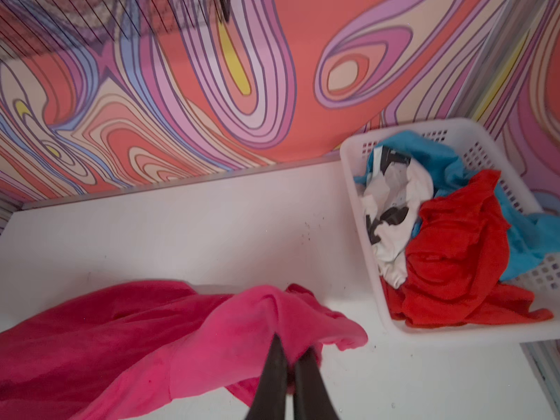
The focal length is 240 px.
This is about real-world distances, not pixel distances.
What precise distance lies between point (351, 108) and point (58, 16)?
51.9 centimetres

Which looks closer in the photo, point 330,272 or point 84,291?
point 330,272

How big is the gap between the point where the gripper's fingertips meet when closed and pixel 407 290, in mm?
317

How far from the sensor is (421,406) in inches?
13.19

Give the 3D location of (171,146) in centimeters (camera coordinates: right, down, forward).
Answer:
(-26.1, -14.4, 57.5)

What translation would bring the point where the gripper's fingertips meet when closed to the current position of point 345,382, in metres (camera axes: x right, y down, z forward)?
(0.101, 0.202, 0.269)

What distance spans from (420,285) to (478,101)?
391 millimetres

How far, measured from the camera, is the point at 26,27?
37.9cm

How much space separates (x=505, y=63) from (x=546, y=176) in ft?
0.659

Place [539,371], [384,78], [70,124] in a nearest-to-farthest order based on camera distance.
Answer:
[539,371]
[384,78]
[70,124]

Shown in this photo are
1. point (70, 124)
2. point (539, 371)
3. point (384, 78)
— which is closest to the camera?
point (539, 371)

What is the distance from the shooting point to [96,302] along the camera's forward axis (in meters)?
0.471

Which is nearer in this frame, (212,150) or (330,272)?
(330,272)

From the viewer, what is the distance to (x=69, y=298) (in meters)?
0.521

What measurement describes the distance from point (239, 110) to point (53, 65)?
0.323m

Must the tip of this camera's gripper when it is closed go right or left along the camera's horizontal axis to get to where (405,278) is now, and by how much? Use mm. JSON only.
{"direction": "right", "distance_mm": 195}

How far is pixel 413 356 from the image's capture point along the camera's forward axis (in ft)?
1.195

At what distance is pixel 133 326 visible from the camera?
15.22 inches

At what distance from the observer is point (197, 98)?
48.4cm

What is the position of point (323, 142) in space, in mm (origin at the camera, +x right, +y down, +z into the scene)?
(108, -156, 580)

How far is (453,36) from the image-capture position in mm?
400

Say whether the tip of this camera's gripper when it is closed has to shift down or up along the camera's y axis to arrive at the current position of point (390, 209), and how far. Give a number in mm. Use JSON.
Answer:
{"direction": "up", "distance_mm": 51}

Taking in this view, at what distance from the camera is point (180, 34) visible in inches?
15.52

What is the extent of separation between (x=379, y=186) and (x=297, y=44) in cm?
28.5

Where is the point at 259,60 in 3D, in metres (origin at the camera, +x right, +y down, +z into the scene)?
(-0.037, -0.256, 0.430)

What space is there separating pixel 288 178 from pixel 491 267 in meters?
0.406

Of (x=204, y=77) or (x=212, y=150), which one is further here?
(x=212, y=150)
